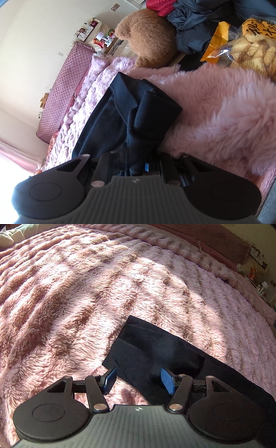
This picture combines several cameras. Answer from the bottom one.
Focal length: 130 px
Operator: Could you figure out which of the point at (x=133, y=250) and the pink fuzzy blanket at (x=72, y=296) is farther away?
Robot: The point at (x=133, y=250).
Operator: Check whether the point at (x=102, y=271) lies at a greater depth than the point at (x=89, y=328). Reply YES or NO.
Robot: YES.
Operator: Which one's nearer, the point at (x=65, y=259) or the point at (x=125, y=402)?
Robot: The point at (x=125, y=402).
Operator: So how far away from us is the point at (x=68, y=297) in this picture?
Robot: 22.6 cm.
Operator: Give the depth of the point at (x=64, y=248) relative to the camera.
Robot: 31.8 cm.
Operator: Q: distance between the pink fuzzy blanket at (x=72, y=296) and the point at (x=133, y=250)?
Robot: 34.6 cm.
